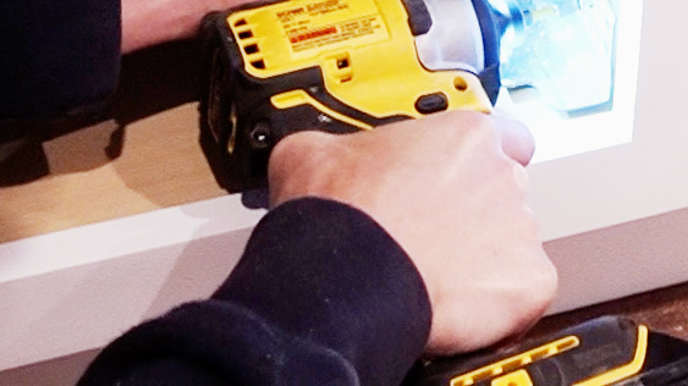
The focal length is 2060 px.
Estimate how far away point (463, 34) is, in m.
0.813
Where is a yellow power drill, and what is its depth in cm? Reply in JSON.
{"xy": [345, 64], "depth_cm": 79.5}
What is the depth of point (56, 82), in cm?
82.5
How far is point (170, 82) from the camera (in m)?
0.917
